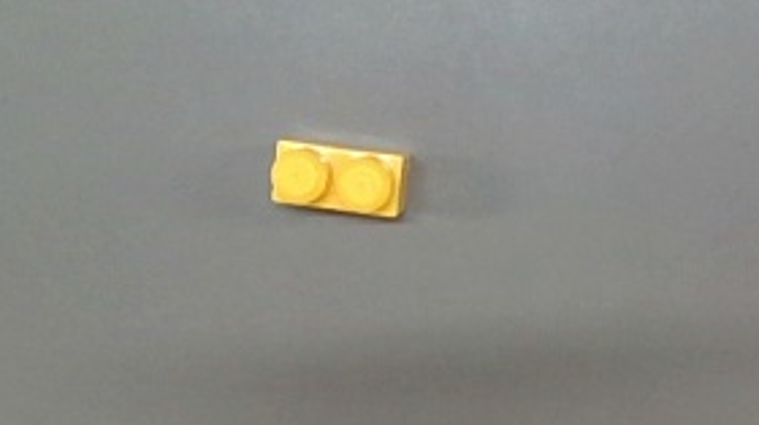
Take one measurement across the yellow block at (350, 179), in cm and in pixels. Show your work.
Real span ≈ 6.6 cm
Opposite edges: (271, 170), (406, 187)
Span in the image = sqrt((406 - 271)^2 + (187 - 170)^2) = 136 px
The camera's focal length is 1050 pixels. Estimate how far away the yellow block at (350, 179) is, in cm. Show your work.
Distance from the camera = focal length * real span / span in the image = 1050 * 6.6 / 136 = 51.0 cm
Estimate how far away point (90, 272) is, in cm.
56.2
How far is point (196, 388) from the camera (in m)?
0.574
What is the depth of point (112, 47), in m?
0.540
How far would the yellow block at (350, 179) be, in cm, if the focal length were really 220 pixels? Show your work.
Distance from the camera = focal length * real span / span in the image = 220 * 6.6 / 136 = 10.7 cm
